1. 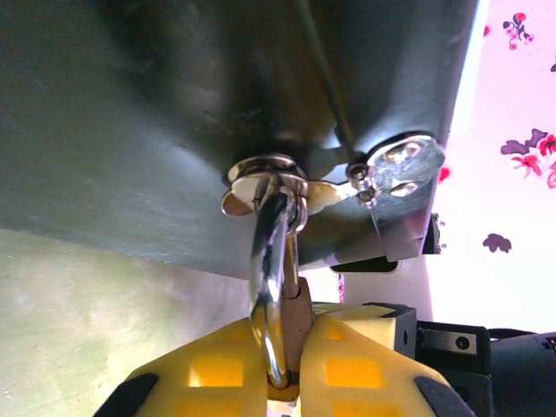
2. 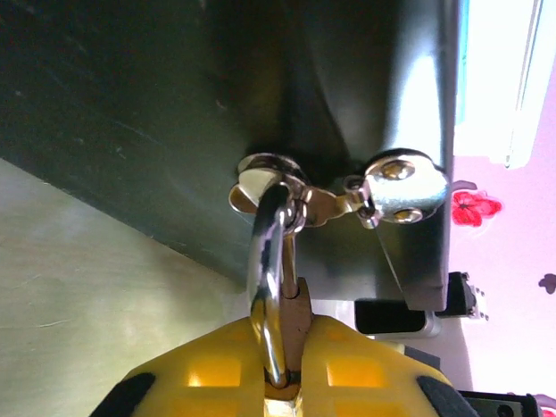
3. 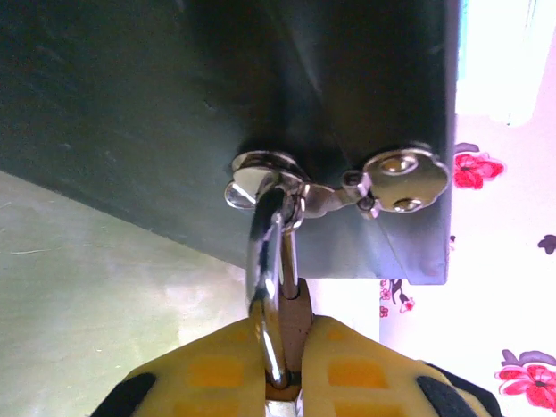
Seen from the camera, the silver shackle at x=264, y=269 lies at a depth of 5.8 cm.
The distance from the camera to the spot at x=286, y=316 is 8.3 cm.
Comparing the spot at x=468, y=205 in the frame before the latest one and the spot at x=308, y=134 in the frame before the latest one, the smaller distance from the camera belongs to the spot at x=308, y=134 in the frame before the latest one.
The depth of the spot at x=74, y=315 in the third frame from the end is 12.0 cm.
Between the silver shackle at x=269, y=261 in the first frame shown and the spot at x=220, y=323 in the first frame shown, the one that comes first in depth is the silver shackle at x=269, y=261 in the first frame shown.
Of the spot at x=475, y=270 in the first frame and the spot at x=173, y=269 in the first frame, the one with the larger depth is the spot at x=475, y=270 in the first frame.
